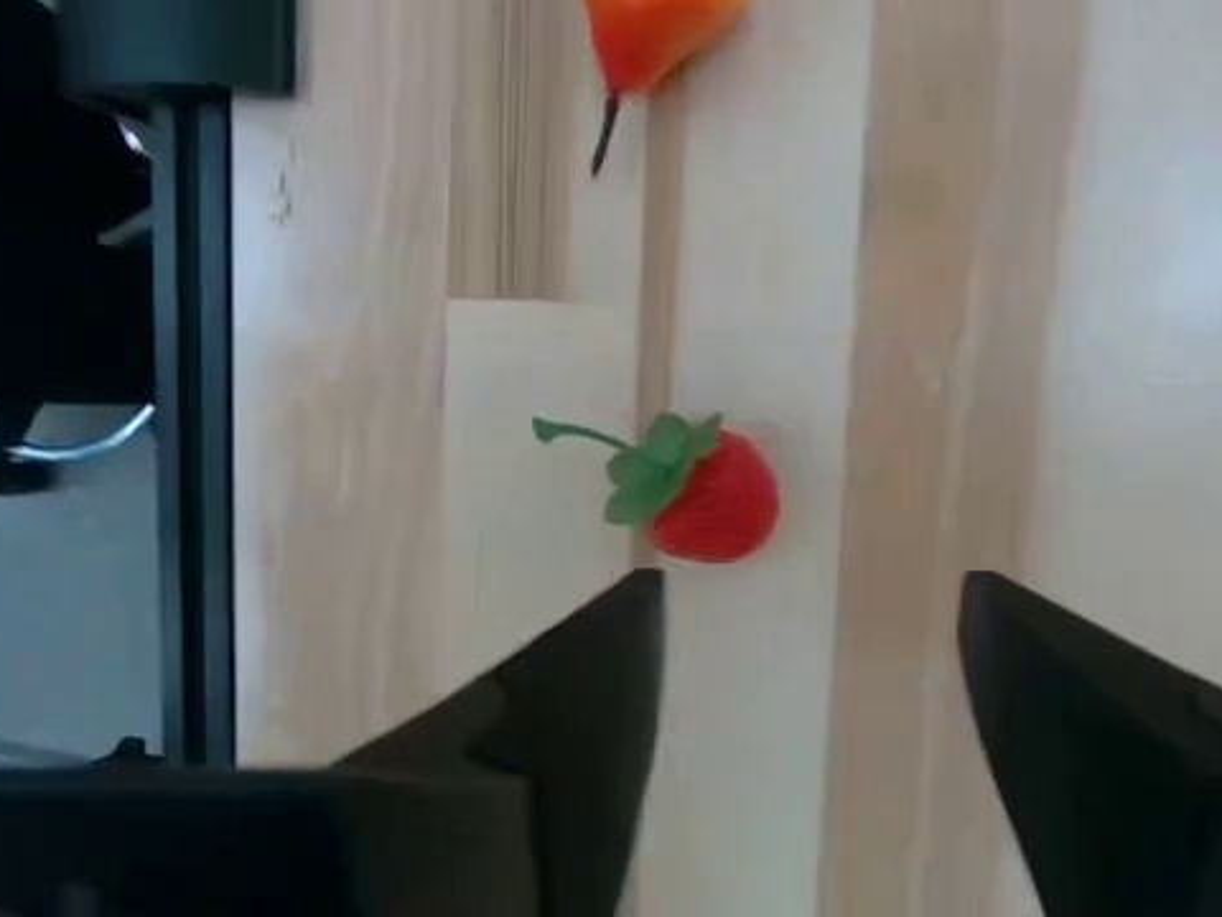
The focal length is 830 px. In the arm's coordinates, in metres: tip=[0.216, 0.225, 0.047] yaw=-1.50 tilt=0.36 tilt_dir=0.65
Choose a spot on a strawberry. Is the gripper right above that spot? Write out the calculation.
Strawberry: at (693, 480)
Where the gripper would land: (849, 538)
Gap right in the image ≈ -0.028 m
Gap up in the image ≈ 0.013 m
Image right, in the arm's axes = (cos(yaw), sin(yaw)) = (cos(-1.50), sin(-1.50)) = (0.071, -0.997)
Image up, in the arm's axes = (-sin(yaw), cos(yaw)) = (0.997, 0.071)
Move = gap right × image right + gap up × image up = -0.028 × (0.071, -0.997) + 0.013 × (0.997, 0.071) = (0.011, 0.029) m
New position = tip + move = (0.216, 0.225) + (0.011, 0.029) = (0.227, 0.254) m
Length of the move = √(0.011² + 0.029²) = 0.031 m
Lined up (within 0.02 m)? 0.031 ≥ 0.02, so no
